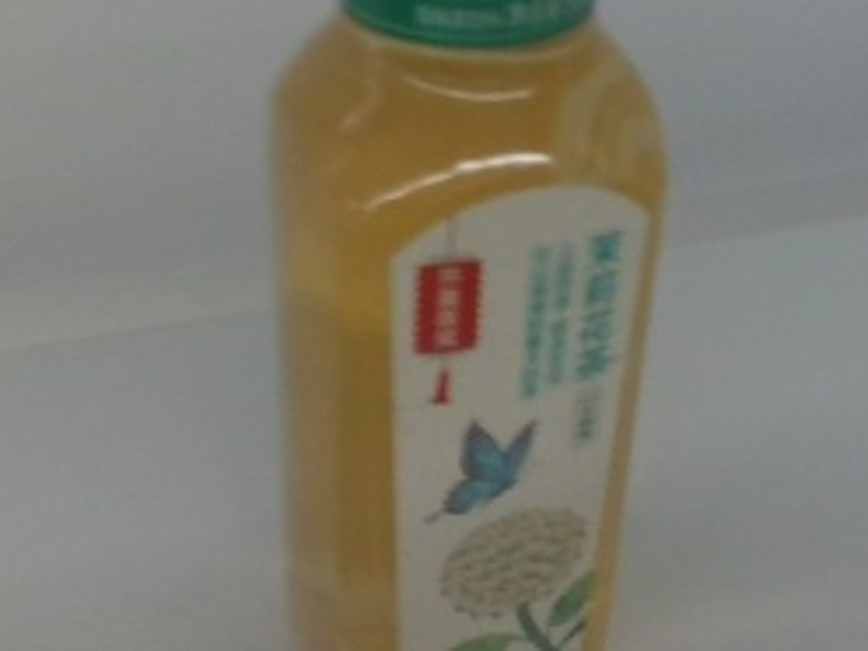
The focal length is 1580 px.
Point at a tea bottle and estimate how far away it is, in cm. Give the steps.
Position in the image: (467, 292)
Endpoints: (278, 218), (659, 218)
Span in the image = 659 − 278 = 381 px
Real span ≈ 6.3 cm
Distance = focal length × real span ÷ span in the image = 1580 × 6.3 ÷ 381 = 26.1 cm
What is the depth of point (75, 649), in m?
0.34
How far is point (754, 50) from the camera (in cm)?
49.7
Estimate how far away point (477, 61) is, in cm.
23.7
